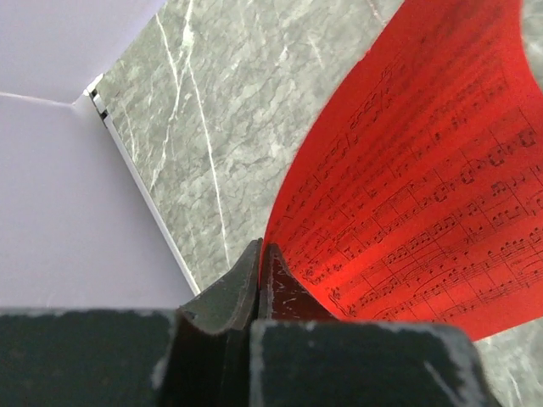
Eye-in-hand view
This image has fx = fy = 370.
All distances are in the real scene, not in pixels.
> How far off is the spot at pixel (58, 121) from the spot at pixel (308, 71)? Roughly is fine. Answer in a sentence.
The spot at pixel (58, 121) lies at a distance from the spot at pixel (308, 71) of about 30 centimetres.
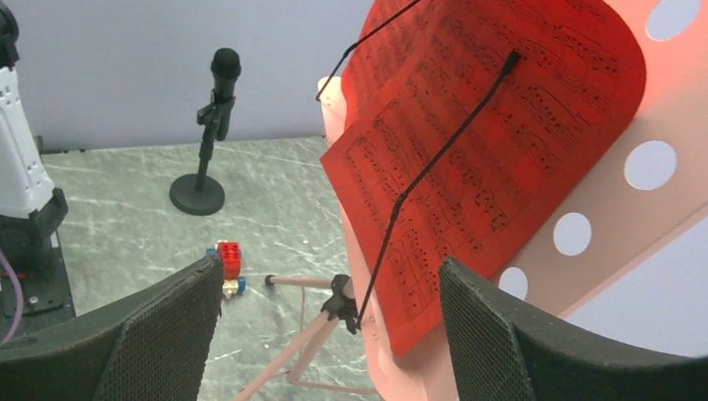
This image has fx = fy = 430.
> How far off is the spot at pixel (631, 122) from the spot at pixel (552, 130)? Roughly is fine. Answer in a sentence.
The spot at pixel (631, 122) lies at a distance from the spot at pixel (552, 130) of about 4 centimetres.
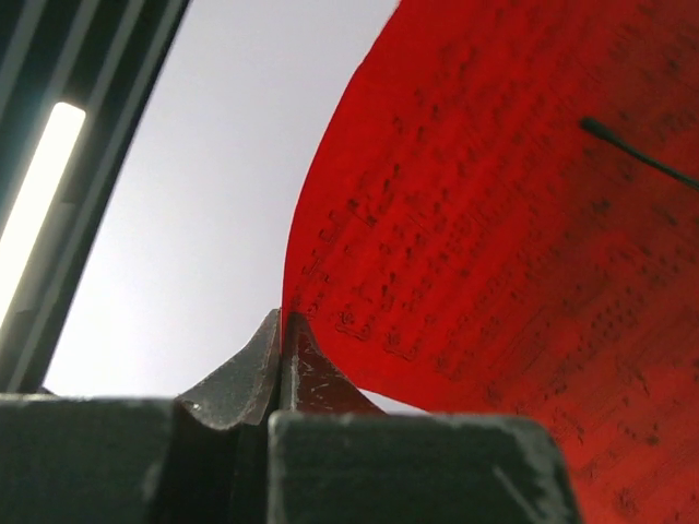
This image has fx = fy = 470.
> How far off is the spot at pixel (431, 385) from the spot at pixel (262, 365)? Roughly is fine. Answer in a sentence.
The spot at pixel (431, 385) lies at a distance from the spot at pixel (262, 365) of about 12 centimetres.
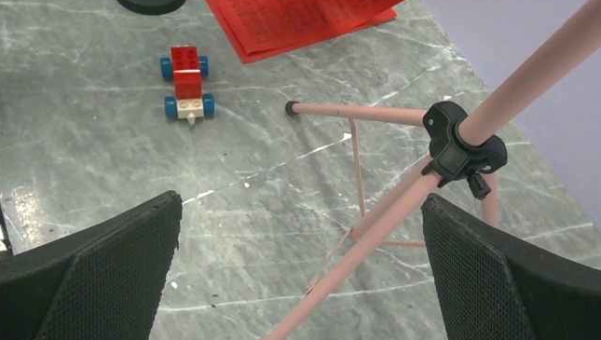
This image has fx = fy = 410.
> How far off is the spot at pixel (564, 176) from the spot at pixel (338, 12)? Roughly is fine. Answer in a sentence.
The spot at pixel (564, 176) lies at a distance from the spot at pixel (338, 12) of about 45 centimetres.
